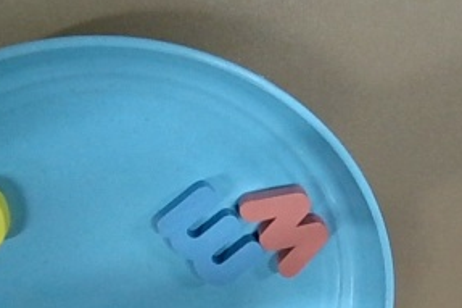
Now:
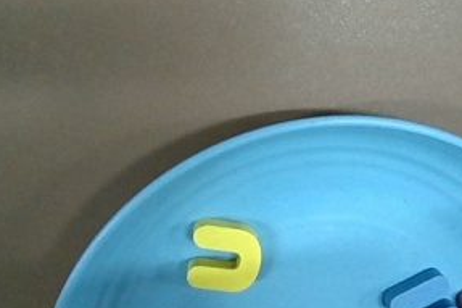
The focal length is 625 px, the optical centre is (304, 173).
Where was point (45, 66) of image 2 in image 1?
out of view
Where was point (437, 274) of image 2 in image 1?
[202, 186]
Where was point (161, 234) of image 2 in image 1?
out of view
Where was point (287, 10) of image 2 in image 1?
out of view
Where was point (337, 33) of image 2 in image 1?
out of view
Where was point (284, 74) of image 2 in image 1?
out of view
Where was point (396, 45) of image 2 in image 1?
out of view
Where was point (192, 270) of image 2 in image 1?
out of view
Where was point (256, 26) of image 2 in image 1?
out of view
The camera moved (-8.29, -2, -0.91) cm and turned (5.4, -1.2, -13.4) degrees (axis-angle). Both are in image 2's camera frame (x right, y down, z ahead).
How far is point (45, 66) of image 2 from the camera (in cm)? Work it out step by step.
Match in image 1: out of view, so can't triangulate
Depth: about 20.0 cm
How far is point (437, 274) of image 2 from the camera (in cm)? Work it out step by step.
Match in image 1: (202, 186)
Lens distortion: small
With the camera's turn undone = (202, 186) rotated by (-5.4, 1.2, 13.4) degrees = (208, 222)
Shift in x = 208 - 437 = -229 px
Pixels from centre = 208 - 304 = -96 px
Depth = (focal length * move right - pixels from centre * move ahead) / shift = (625 * (-8.29) - (-96) * (-0.91)) / (-229) = (-5181.25 - 87.36) / (-229) = -5268.61 / (-229) = 23.0 cm
